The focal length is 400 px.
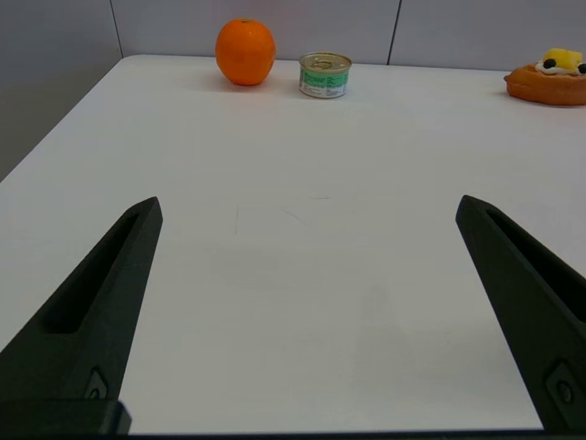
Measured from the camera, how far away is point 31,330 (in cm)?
7.2

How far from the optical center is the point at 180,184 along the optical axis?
1.110ft

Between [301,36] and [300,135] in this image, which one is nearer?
[300,135]

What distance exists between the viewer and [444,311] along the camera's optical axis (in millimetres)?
247

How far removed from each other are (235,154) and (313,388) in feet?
0.792

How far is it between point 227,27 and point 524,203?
37.5 cm

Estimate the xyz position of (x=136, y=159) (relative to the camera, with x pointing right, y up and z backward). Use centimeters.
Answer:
(-14.7, 5.6, -36.7)

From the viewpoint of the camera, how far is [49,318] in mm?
76

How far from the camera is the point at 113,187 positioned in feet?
1.087

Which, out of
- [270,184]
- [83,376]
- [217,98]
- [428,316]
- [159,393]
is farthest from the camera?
[217,98]

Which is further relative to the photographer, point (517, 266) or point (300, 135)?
point (300, 135)

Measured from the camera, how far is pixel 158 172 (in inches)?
13.86

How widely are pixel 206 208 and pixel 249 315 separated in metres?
0.110

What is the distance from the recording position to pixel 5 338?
218mm

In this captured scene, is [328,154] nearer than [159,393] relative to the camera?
No

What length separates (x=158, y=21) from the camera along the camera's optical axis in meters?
0.564

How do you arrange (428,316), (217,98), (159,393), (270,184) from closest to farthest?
(159,393)
(428,316)
(270,184)
(217,98)

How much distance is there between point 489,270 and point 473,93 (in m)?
0.497

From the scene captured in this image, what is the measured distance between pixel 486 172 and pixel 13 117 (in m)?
0.728

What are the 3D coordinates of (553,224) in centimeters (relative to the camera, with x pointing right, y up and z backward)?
(21.0, -0.4, -32.0)

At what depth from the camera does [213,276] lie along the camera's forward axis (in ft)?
0.854

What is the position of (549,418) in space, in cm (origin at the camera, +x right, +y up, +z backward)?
(5.3, -4.1, -8.1)

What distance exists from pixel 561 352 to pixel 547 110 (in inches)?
20.61
